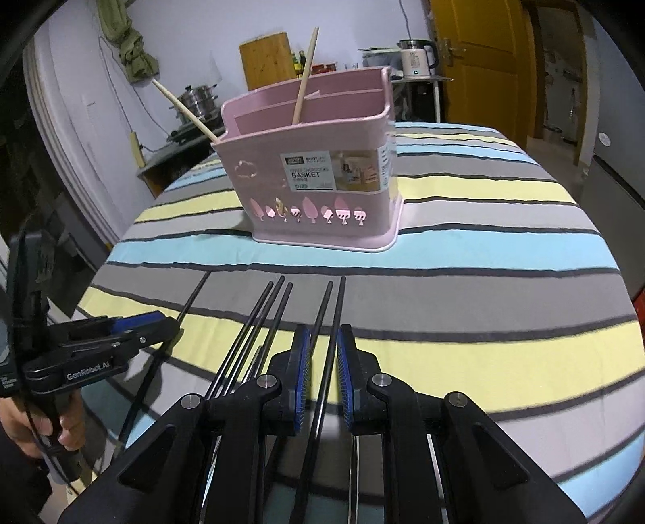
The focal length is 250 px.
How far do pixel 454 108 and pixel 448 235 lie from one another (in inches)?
58.49

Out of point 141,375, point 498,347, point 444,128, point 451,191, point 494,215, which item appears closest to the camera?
point 498,347

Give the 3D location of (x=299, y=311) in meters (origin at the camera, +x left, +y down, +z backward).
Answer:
(0.016, 0.030, -0.178)

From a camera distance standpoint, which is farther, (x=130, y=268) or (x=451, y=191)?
(x=130, y=268)

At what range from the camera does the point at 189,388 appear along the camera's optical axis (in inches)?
5.97

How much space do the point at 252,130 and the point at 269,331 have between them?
0.177 meters

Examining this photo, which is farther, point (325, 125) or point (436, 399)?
point (325, 125)

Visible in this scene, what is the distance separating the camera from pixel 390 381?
0.251 ft

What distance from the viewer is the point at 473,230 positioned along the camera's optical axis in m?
0.186

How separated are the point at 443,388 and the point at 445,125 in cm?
51.6

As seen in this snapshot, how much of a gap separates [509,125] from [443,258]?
6.202ft

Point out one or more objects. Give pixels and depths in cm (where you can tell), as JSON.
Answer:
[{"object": "pink basket", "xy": [323, 194], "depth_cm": 18.1}, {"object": "kettle", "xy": [415, 59]}, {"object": "chopstick", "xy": [338, 306], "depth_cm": 17.3}, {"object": "yellow door", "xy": [476, 61]}]

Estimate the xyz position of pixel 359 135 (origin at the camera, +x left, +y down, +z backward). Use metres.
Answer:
(-0.023, -0.082, -0.134)

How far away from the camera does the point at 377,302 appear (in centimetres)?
16.7

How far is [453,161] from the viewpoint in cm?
27.0

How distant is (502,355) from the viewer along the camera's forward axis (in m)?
0.116

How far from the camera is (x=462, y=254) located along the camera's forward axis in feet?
0.568

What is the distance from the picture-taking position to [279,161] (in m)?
0.168
